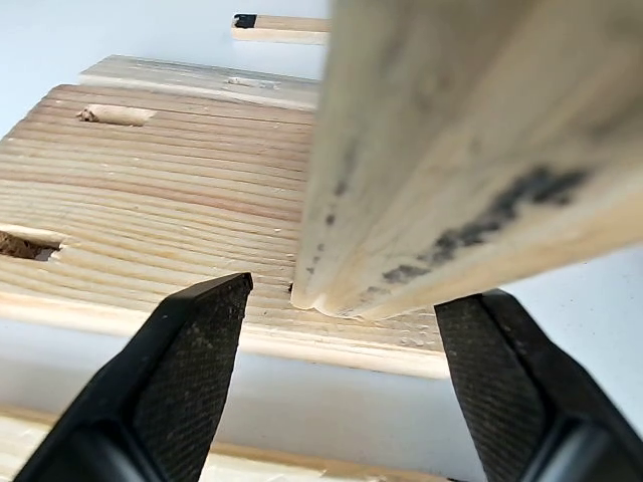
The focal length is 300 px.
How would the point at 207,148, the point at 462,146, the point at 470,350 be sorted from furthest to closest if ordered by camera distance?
the point at 207,148 → the point at 470,350 → the point at 462,146

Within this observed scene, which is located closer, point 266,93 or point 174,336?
point 174,336

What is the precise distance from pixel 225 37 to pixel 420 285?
311 mm

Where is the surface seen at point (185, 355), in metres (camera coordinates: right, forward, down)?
(-0.030, 0.062, 0.020)

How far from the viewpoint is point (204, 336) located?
69mm

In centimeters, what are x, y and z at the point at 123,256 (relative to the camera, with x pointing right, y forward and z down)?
(-8.3, 12.3, -0.1)

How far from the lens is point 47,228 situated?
127mm

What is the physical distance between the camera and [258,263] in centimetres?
12.4

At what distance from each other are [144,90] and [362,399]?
0.209 m

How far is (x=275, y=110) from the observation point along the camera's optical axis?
0.180 meters

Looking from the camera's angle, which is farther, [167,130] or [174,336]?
[167,130]

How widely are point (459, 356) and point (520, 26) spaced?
6.7 cm

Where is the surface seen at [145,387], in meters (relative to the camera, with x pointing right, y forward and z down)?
(-0.032, 0.053, 0.022)

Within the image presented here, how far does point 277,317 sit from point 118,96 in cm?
16.8

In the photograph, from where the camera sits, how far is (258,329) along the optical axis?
11.3cm

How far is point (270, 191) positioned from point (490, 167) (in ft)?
0.379

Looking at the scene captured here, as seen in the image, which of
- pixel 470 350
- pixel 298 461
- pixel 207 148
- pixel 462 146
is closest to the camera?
pixel 462 146

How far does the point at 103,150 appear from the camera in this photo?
0.154 meters

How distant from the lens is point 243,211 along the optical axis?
13.7 cm

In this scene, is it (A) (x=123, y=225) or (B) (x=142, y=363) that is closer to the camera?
(B) (x=142, y=363)

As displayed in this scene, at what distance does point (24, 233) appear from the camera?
0.126 m

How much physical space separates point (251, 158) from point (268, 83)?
83 millimetres

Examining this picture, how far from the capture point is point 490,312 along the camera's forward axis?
66 millimetres
